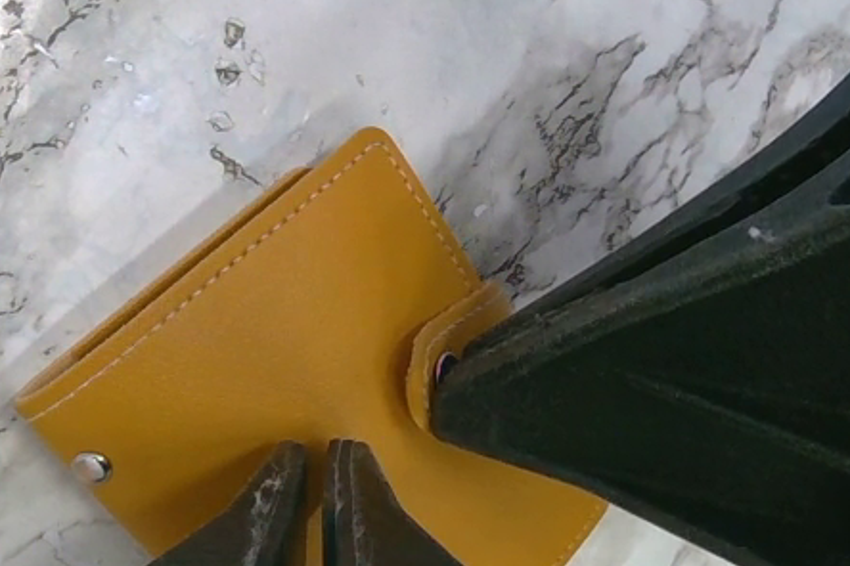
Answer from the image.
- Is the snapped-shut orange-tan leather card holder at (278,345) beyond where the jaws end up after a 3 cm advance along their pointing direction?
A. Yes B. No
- B. No
